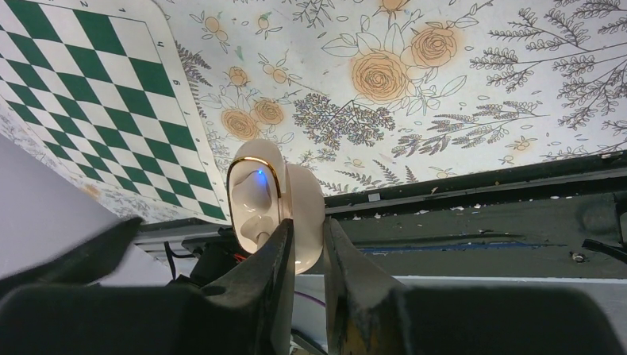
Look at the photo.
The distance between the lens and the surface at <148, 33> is 11 inches.
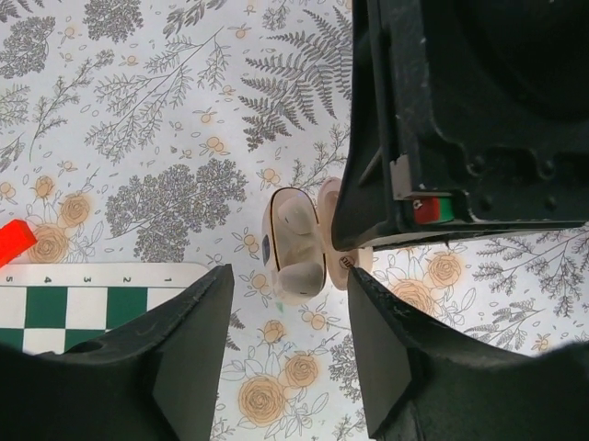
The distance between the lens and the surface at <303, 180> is 14 inches.
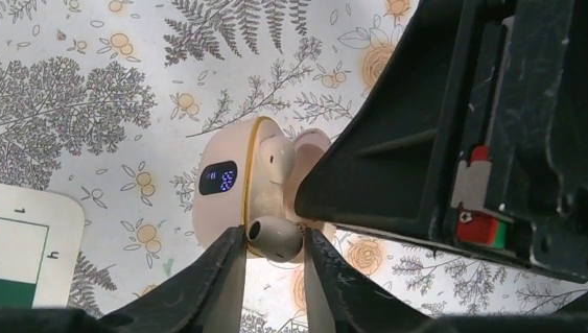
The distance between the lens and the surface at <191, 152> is 12 inches.
